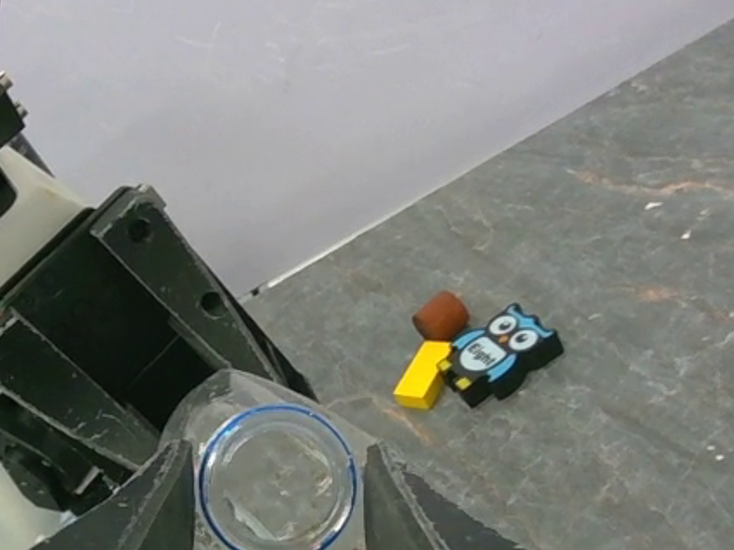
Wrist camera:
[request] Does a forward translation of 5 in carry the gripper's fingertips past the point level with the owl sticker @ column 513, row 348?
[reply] No.
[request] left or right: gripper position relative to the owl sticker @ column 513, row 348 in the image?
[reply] Left.
